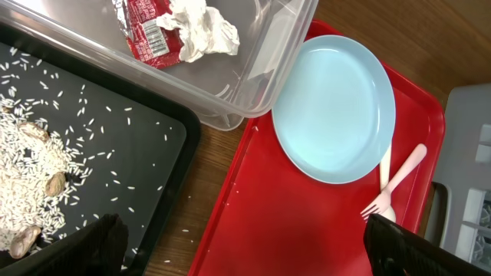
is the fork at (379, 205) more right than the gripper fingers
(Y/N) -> Y
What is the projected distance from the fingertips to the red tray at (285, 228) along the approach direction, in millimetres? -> 155 mm
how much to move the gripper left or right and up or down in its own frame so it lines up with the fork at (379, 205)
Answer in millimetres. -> 177 mm right and 152 mm down
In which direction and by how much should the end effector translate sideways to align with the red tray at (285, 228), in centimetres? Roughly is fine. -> 5 cm right
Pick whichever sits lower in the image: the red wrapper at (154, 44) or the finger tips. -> The finger tips
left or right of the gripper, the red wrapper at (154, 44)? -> Left
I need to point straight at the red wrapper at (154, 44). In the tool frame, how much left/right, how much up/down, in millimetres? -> 90 mm left and 48 mm up
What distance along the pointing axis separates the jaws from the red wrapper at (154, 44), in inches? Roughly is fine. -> 7 in
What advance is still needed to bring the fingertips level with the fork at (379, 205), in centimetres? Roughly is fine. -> 19 cm
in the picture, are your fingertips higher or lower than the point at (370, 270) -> Higher
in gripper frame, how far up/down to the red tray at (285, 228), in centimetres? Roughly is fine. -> 16 cm down
